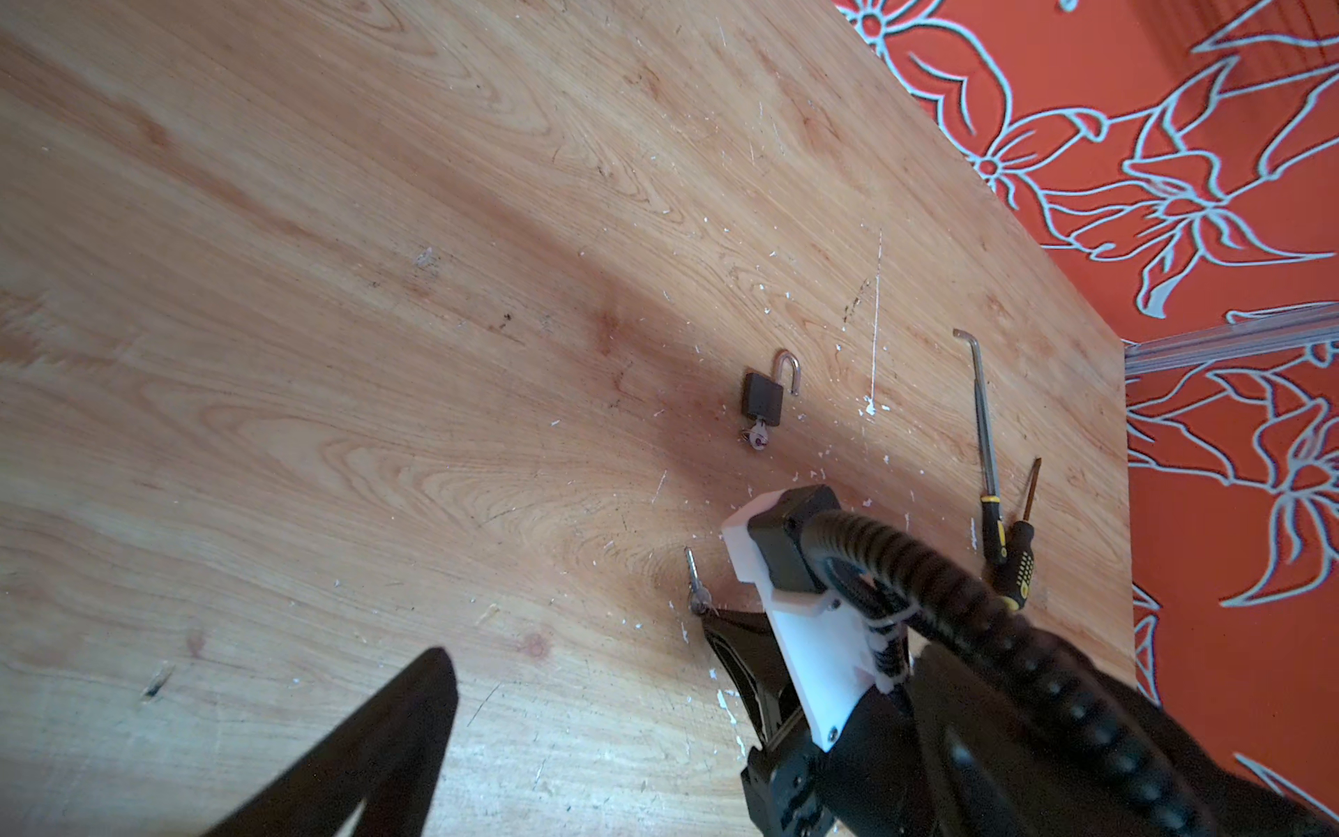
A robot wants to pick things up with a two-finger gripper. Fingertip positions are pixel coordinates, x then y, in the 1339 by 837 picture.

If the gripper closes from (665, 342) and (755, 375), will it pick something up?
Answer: No

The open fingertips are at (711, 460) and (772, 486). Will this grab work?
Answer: No

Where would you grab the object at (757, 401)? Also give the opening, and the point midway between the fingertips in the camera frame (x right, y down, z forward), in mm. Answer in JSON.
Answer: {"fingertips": [[726, 407], [784, 423]], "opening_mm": 53, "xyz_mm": [55, 9, 339]}

